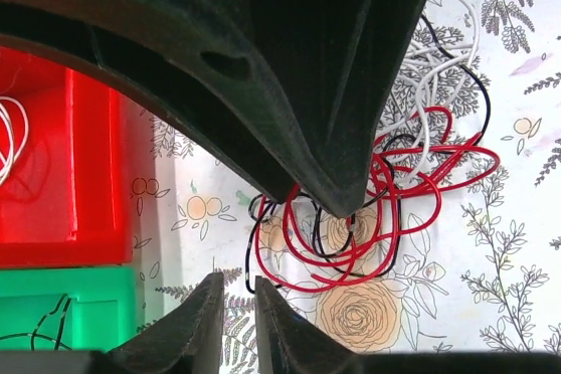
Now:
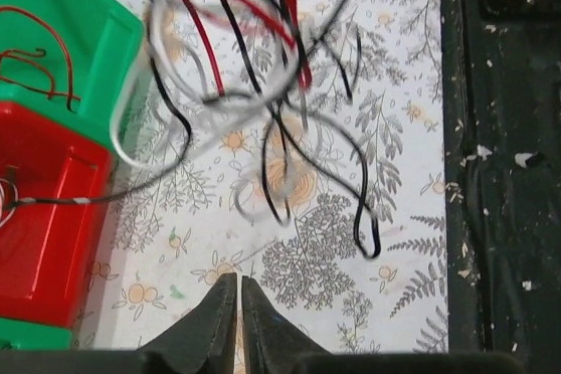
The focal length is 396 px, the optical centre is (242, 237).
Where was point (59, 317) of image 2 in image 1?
[114, 253]
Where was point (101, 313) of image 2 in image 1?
[160, 238]
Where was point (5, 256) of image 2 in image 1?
[34, 191]
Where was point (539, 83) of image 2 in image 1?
out of view
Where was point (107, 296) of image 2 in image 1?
[162, 217]
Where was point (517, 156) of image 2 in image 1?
out of view
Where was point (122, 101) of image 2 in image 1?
out of view
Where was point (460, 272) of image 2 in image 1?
out of view
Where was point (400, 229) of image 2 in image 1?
[543, 59]
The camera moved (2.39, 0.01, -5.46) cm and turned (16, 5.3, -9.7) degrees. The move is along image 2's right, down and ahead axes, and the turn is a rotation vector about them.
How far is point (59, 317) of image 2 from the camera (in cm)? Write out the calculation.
In image 1: (114, 253)
Lens distortion: small
With the camera's turn undone = (114, 253) rotated by (-16, -5.3, 9.7) degrees = (54, 343)
Disparity in y = 343 - 317 = 26 px
Pixels from centre = 343 - 237 = 106 px
Depth = (focal length × move down - pixels from centre × move ahead) / disparity = (396 × 0.01 - 106 × (-5.46)) / 26 = (3.96 - (-578.76)) / 26 = 582.72 / 26 = 22.4 cm
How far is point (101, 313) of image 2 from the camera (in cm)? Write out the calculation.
In image 1: (160, 238)
Lens distortion: small
With the camera's turn undone = (160, 238) rotated by (-16, -5.3, 9.7) degrees = (108, 334)
Disparity in y = 334 - 313 = 21 px
Pixels from centre = 334 - 237 = 97 px
Depth = (focal length × move down - pixels from centre × move ahead) / disparity = (396 × 0.01 - 97 × (-5.46)) / 21 = (3.96 - (-529.62)) / 21 = 533.58 / 21 = 25.4 cm
